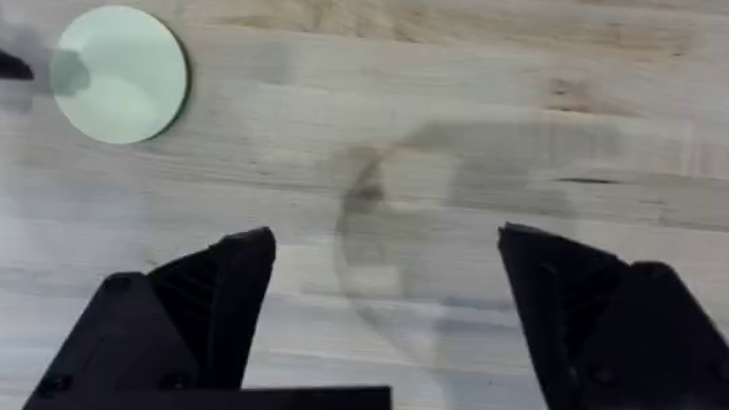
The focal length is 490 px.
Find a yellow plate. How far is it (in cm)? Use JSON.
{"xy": [119, 73], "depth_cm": 42.2}
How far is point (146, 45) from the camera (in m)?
0.42
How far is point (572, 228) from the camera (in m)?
0.43
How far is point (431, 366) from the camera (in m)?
0.44
